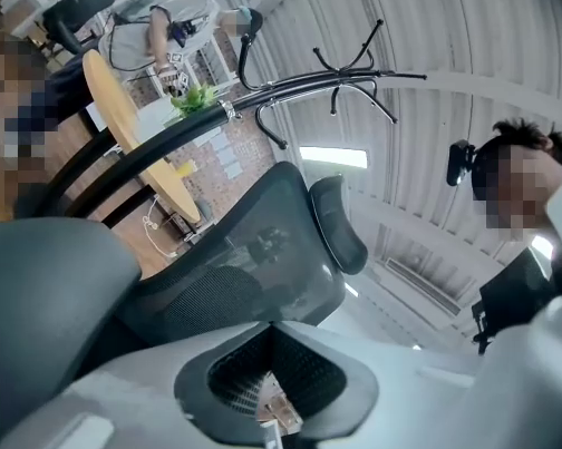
Estimate depth: point x=403, y=208.
Answer: The camera sees point x=403, y=208 at a depth of 7 feet.
distance camera the headrest at x=344, y=225
Answer: The camera depth at the headrest at x=344, y=225 is 2 feet.
Need to know the nearer one: point x=397, y=127 or point x=369, y=249.
Answer: In the comparison between point x=397, y=127 and point x=369, y=249, the closer to the camera is point x=397, y=127.
